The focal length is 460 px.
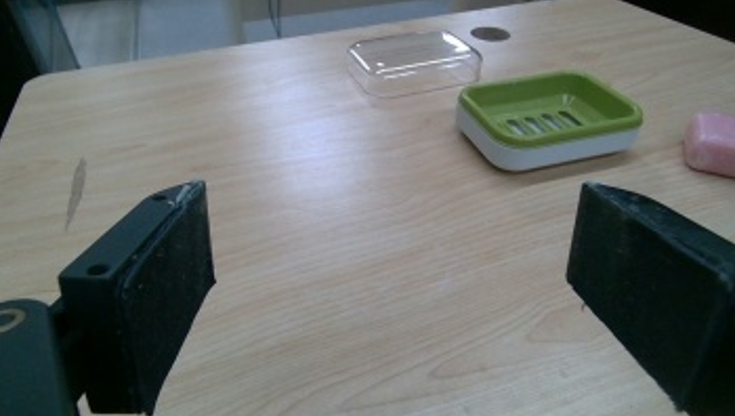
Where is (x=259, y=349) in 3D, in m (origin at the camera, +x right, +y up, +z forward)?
(-0.059, -0.077, 0.246)

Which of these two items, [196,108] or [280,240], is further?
[196,108]

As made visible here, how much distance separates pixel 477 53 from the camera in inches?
19.13

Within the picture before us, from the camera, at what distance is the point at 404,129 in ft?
1.350

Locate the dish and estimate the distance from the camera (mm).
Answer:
(549, 114), 410 mm

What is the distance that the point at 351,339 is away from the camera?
0.251m

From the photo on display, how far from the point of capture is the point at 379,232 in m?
0.313

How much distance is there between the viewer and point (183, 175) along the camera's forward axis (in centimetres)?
36.2

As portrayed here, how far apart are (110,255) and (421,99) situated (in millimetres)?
409

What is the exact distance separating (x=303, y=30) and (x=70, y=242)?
1530 mm

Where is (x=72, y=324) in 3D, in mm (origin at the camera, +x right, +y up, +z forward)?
(-43, -17, 65)

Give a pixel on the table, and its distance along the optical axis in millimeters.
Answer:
[414,303], 270 millimeters

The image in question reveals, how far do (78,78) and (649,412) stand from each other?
58.8 cm

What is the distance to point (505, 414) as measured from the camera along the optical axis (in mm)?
222

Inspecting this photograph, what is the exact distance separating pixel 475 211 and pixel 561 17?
0.418m

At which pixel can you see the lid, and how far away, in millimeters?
[414, 59], 474 millimeters

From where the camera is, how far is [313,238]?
0.309 metres

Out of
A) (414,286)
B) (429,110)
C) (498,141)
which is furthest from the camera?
(429,110)

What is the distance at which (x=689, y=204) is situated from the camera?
0.337 meters

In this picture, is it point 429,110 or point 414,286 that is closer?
point 414,286
